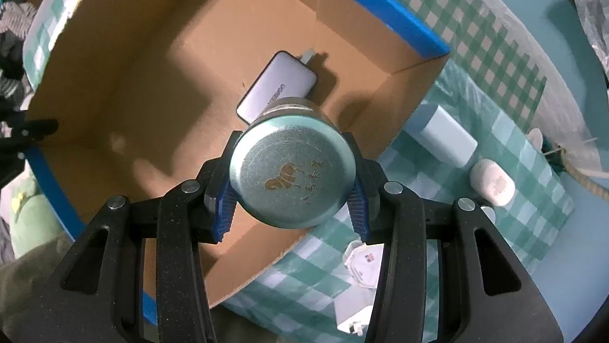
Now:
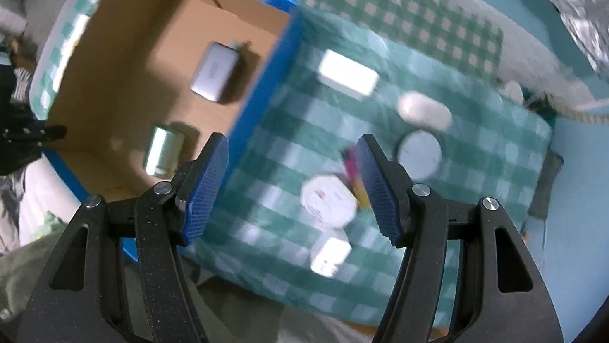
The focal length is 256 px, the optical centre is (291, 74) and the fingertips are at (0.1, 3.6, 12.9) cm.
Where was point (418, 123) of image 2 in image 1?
[486, 194]
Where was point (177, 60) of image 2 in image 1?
[216, 53]
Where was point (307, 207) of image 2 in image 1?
[349, 267]
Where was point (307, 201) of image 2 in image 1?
[351, 262]
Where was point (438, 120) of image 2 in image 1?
[502, 194]
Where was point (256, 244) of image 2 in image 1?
[277, 287]
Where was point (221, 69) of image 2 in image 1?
[286, 93]
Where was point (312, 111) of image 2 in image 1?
[384, 162]
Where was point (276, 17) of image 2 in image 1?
[388, 43]
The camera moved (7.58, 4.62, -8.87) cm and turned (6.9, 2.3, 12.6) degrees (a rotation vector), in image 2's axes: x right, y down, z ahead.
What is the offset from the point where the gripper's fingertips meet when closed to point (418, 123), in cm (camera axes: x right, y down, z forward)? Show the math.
In image 1: (486, 194)
Lens distortion: too large to triangulate
Depth by eye ≈ 27.5 cm
Right of the camera ≈ 15.2 cm
Down from the camera ≈ 5.8 cm
From the fingertips = (right, down, depth) - fingertips = (15.2, 5.8, 27.5) - (0.1, 3.6, 12.9) = (15.1, 2.2, 14.6) cm
Would closing now pinch that exact spot? no
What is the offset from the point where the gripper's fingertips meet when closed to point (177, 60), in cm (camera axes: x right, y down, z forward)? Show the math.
In image 1: (216, 53)
Lens distortion: small
With the camera's turn undone = (216, 53) rotated by (-6.9, -2.3, -12.6) degrees = (205, 102)
Parallax in y = 102 - 60 = 42 px
Pixels from centre = 102 - 74 = 28 px
Depth = (focal length * move down - pixels from centre * move ahead) / parallax = (256 * 4.62 - 28 * (-8.87)) / 42 = (1182.72 - (-248.36)) / 42 = 1431.08 / 42 = 34.1 cm
Right of the camera ≈ -16.4 cm
Down from the camera ≈ -2.0 cm
From the fingertips = (right, down, depth) - fingertips = (-16.4, -2.0, 34.1) - (0.1, 3.6, 12.9) = (-16.5, -5.6, 21.2) cm
Would closing now pinch that exact spot? no
